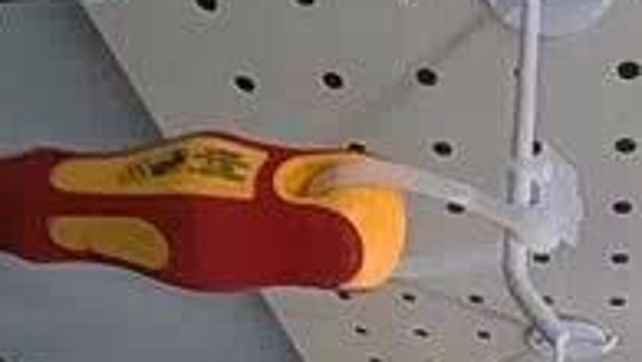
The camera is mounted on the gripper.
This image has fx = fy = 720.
Please tell me the depth of the spot at pixel column 77, row 340 as seen from the camera.
(A) 33.1 inches (B) 10.9 inches (C) 57.7 inches (D) 19.0 inches
Answer:
(D) 19.0 inches
Please tell me the depth of the spot at pixel column 307, row 241 as seen from the camera.
(A) 21.8 inches (B) 13.4 inches (C) 5.0 inches (D) 8.2 inches
Answer:
(C) 5.0 inches
Please tell me the depth of the spot at pixel column 31, row 44 as seen from the camera.
(A) 22.8 inches (B) 11.4 inches
Answer:
(B) 11.4 inches
Please tell me the depth of the spot at pixel column 367, row 179 as seen from the camera.
(A) 3.2 inches (B) 2.0 inches (C) 5.1 inches
Answer:
(C) 5.1 inches
Please tell me the depth of the spot at pixel column 238, row 228 as seen from the camera.
(A) 2.3 inches (B) 3.4 inches (C) 5.1 inches
Answer:
(C) 5.1 inches
Please tell me the depth of the spot at pixel column 567, row 143 as seen from the camera.
(A) 18.2 inches (B) 8.5 inches
Answer:
(B) 8.5 inches
